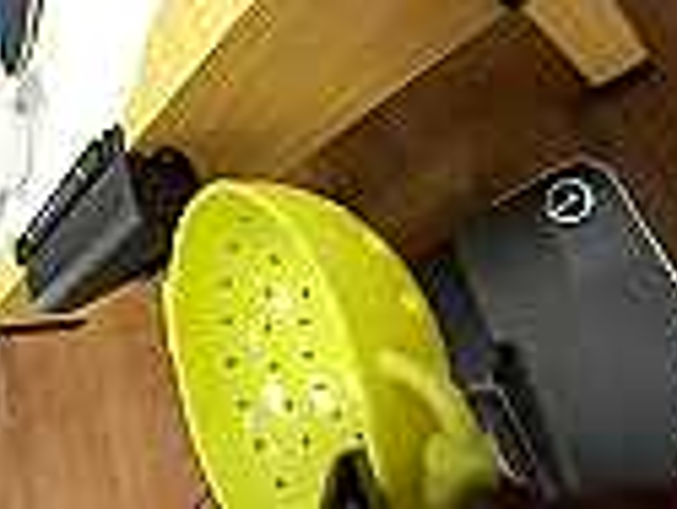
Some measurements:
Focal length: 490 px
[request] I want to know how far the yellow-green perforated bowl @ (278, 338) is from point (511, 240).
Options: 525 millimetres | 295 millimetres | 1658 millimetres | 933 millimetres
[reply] 525 millimetres
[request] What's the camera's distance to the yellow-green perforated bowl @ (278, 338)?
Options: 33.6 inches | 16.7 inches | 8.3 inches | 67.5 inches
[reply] 8.3 inches
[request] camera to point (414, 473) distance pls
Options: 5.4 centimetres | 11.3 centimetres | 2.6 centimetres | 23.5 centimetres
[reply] 11.3 centimetres
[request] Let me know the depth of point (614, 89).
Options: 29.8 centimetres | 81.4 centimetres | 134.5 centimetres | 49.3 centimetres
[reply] 81.4 centimetres
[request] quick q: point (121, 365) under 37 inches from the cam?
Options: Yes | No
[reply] No
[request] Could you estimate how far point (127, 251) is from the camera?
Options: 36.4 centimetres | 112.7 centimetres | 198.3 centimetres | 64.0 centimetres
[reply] 36.4 centimetres
